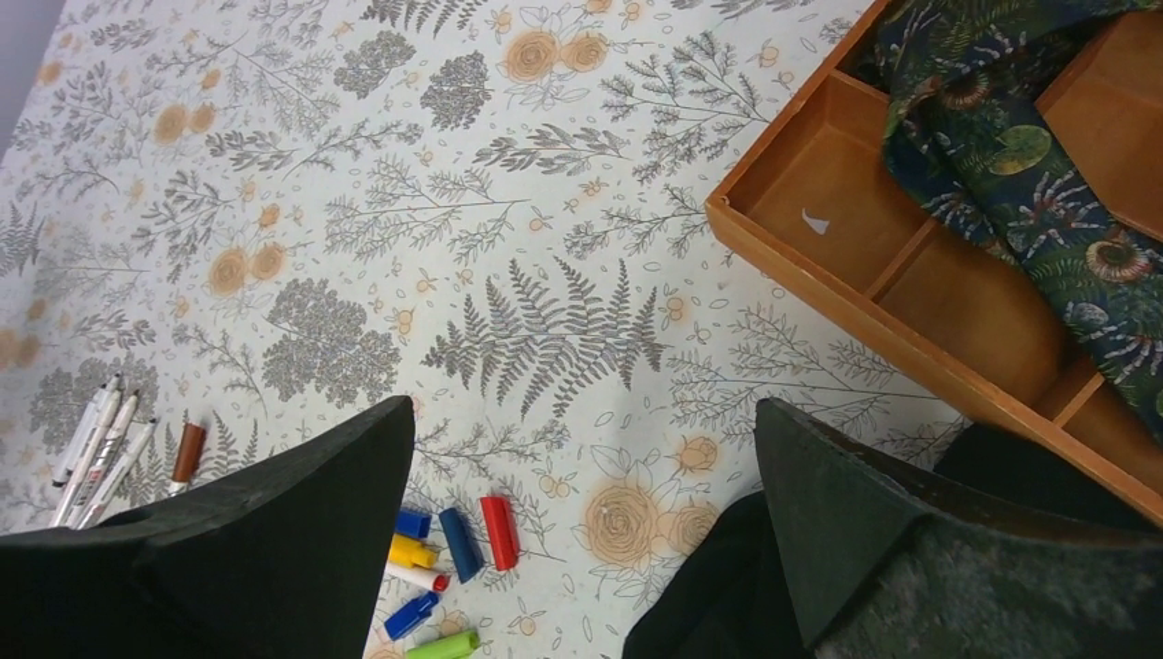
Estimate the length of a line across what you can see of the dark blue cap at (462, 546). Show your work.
True size ~ 4.0 cm
Endpoints: (450, 508), (472, 576)
Apparent size = sqrt((472 - 450)**2 + (576 - 508)**2) = 71 px
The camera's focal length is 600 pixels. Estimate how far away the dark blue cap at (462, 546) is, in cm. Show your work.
Depth = focal length * true size / apparent size = 600 * 4.0 / 71 = 33.8 cm
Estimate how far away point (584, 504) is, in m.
0.33
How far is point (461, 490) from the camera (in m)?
0.36
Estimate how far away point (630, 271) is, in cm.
35.0
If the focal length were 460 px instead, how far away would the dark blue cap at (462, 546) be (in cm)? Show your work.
Depth = focal length * true size / apparent size = 460 * 4.0 / 71 = 25.9 cm
